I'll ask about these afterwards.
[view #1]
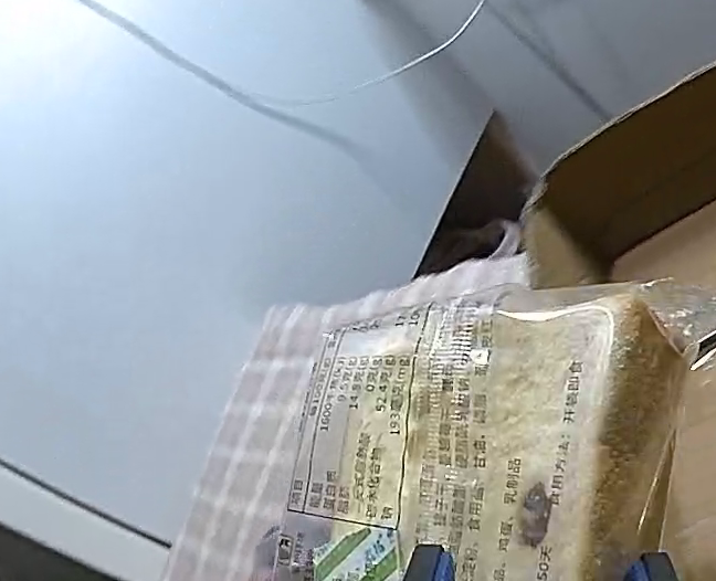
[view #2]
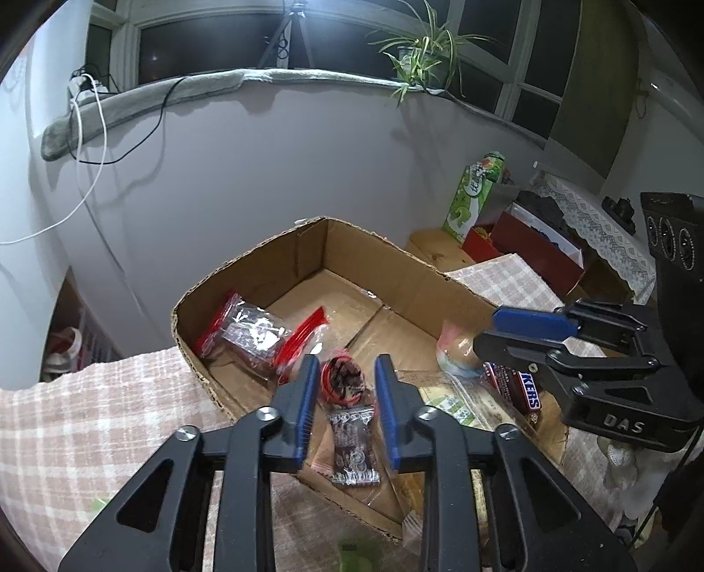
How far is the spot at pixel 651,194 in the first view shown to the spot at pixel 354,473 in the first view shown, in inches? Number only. 8.3
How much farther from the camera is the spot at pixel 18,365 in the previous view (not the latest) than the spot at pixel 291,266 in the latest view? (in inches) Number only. 9.7
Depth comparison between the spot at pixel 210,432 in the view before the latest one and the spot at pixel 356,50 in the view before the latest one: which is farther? spot at pixel 356,50 in the view before the latest one
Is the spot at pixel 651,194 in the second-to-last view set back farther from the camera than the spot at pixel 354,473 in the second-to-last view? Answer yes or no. Yes.
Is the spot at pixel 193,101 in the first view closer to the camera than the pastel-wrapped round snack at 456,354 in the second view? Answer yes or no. No.
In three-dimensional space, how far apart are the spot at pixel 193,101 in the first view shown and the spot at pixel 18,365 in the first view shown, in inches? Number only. 10.5
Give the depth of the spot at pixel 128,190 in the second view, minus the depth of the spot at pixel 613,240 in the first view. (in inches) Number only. 2.3
